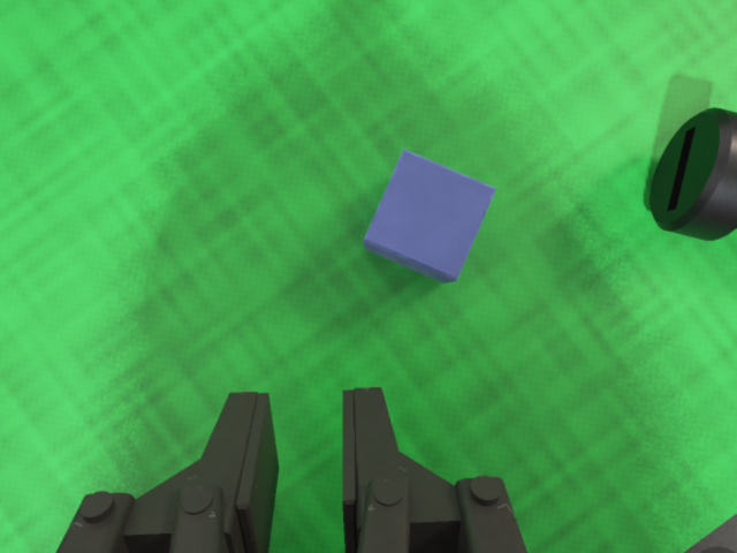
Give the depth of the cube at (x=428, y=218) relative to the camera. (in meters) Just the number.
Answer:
0.121
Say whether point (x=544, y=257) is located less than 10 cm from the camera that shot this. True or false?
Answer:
False
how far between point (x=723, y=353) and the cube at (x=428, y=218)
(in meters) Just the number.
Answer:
0.091
